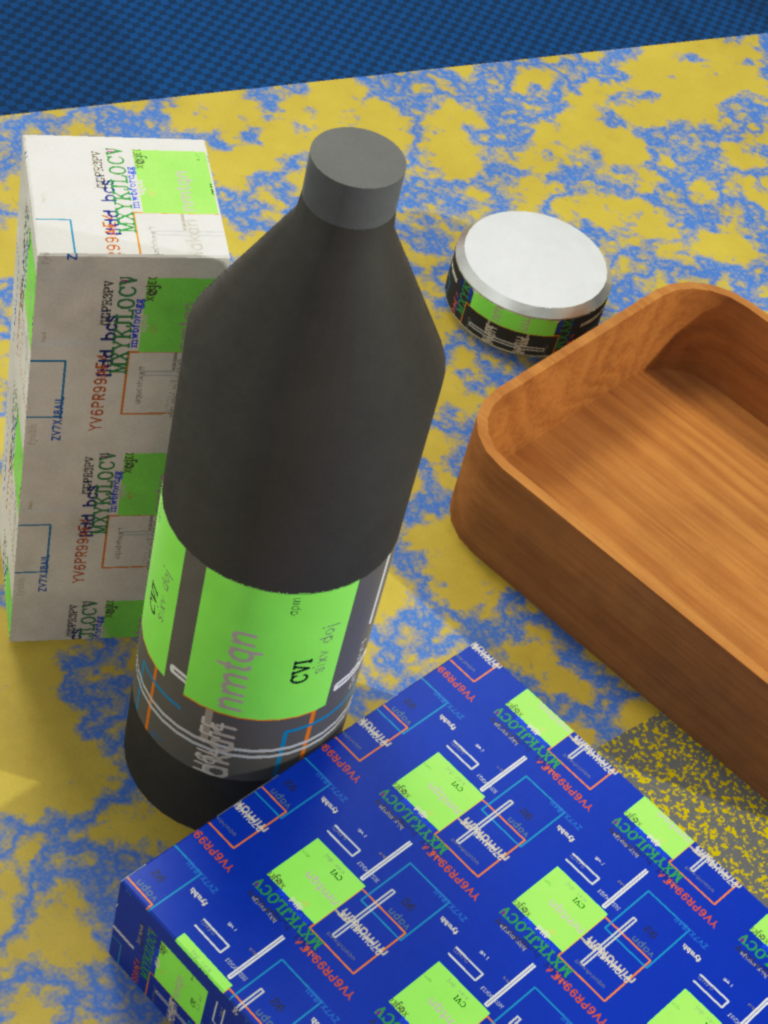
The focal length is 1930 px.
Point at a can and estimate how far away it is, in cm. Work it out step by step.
Location: (527, 282)
Opposite edges: (452, 259), (603, 309)
Size in pixels = √((603 − 452)² + (309 − 259)²) = 159 px
Actual size ≈ 8.3 cm
Distance from the camera = focal length × actual size / size in pixels = 1930 × 8.3 / 159 = 100.7 cm
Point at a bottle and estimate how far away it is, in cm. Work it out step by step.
Location: (282, 488)
Opposite edges: (166, 461), (408, 498)
Size in pixels = √((408 − 166)² + (498 − 461)²) = 245 px
Actual size ≈ 8.5 cm
Distance from the camera = focal length × actual size / size in pixels = 1930 × 8.5 / 245 = 67.0 cm
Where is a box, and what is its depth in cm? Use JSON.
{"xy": [97, 371], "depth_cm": 71.9}
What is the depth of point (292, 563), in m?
0.661
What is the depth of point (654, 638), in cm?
85.0
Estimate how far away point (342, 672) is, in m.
0.729
